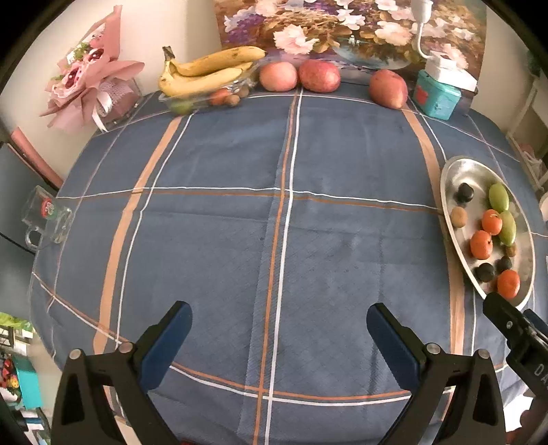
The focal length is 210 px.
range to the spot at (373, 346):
6.4 inches
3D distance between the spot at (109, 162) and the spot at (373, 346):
21.0 inches
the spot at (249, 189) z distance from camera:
9.5 inches
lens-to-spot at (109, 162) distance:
12.4 inches
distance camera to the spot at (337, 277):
7.6 inches
